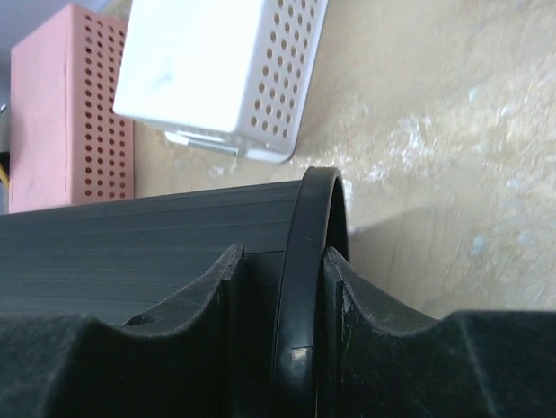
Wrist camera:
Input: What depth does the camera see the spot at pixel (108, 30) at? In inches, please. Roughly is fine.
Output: 20 in
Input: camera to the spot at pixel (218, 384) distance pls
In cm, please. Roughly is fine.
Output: 9 cm
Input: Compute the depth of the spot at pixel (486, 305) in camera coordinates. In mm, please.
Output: 261 mm
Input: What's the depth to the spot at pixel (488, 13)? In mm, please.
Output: 270 mm
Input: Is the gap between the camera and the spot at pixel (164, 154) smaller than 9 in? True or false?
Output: false
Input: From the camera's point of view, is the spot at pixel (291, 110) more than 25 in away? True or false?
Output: false
